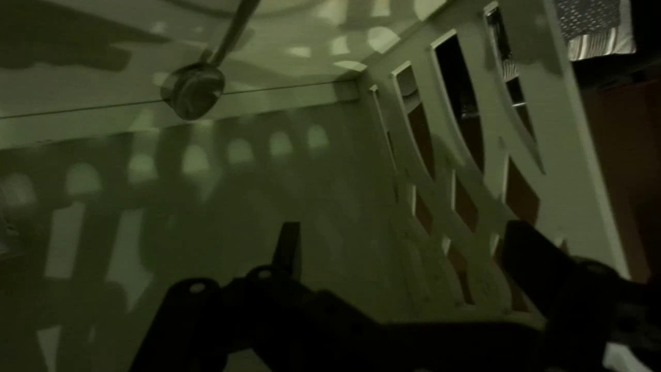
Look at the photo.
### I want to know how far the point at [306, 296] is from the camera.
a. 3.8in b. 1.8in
a

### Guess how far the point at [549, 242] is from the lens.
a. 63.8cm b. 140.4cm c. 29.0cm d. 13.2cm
d

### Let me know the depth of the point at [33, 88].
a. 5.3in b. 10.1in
b

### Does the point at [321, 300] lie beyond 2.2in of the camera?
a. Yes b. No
a

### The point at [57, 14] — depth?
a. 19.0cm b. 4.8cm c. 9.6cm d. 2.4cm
a

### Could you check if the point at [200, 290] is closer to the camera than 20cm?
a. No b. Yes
b

